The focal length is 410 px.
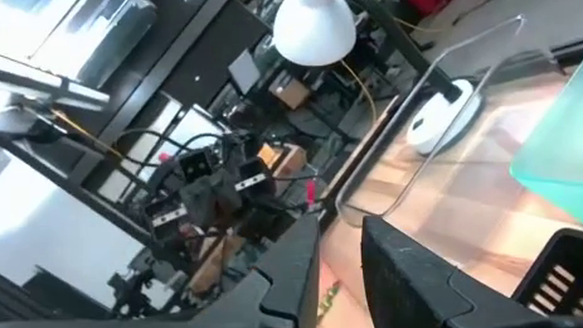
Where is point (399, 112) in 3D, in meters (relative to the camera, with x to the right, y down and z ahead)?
(0.213, -0.100, 0.795)

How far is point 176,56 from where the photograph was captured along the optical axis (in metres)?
4.78

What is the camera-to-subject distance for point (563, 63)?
441mm

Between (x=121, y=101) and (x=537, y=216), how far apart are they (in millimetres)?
5089

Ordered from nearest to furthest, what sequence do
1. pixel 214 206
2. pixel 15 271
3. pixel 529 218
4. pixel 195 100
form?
pixel 529 218 → pixel 214 206 → pixel 15 271 → pixel 195 100

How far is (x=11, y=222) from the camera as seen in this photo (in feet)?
12.69

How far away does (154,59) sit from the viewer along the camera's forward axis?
15.729 ft

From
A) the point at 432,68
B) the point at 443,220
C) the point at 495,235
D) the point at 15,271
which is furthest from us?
the point at 15,271

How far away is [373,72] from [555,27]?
7.604ft

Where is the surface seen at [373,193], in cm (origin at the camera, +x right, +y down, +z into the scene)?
(13.9, 5.0, 68.7)

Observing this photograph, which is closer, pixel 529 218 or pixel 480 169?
pixel 529 218

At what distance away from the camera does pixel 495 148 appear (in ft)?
1.50

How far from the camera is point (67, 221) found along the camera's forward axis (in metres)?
3.91

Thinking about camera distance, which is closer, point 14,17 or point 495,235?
point 495,235

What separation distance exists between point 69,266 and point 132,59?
2.35 metres

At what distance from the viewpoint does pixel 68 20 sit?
421.2cm

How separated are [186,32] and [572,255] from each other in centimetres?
494.2

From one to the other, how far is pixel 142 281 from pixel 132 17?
3.42 m

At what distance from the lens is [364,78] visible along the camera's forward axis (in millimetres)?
4673

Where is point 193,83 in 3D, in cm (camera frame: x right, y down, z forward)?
(-113.6, -93.2, 485.0)

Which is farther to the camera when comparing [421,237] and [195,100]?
[195,100]

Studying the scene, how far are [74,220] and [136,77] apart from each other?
1.79 m

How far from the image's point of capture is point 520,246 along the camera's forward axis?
12.89 inches
